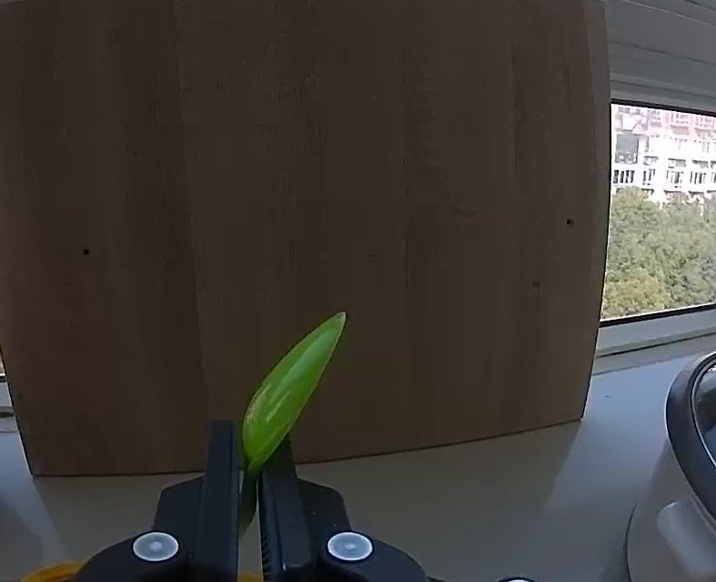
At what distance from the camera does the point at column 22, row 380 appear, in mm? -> The depth is 399 millimetres.
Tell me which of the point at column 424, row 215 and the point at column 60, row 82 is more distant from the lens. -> The point at column 424, row 215, by depth.
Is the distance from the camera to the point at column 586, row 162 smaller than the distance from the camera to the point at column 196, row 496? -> Nope.
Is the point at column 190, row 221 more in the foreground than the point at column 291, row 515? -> Nope.
